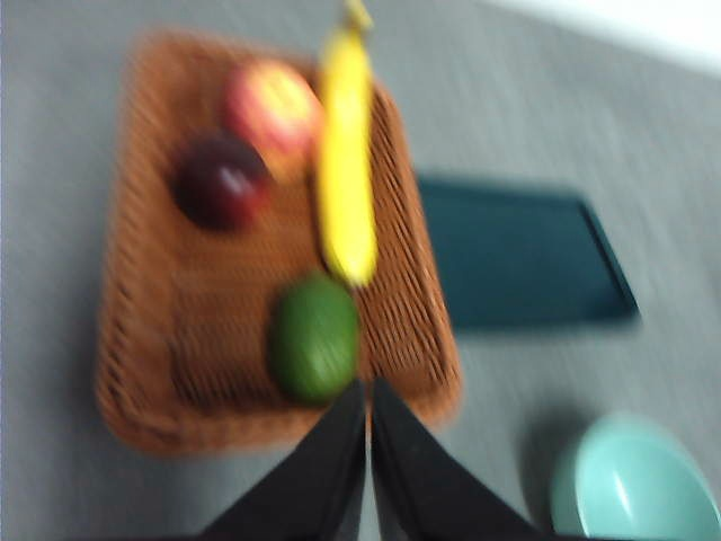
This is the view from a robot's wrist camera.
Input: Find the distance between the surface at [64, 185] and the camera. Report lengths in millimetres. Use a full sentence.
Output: From the lens, the surface at [64, 185] is about 344 mm away.
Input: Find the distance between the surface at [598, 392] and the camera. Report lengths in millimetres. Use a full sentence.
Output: From the lens, the surface at [598, 392] is about 436 mm away.
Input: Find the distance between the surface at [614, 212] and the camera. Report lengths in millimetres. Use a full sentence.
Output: From the lens, the surface at [614, 212] is about 582 mm away.
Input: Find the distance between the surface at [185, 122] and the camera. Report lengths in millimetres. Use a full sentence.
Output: From the lens, the surface at [185, 122] is about 381 mm away.
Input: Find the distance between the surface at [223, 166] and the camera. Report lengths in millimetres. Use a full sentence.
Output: From the lens, the surface at [223, 166] is about 317 mm away.
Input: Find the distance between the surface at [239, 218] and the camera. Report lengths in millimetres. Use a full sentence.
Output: From the lens, the surface at [239, 218] is about 330 mm away.
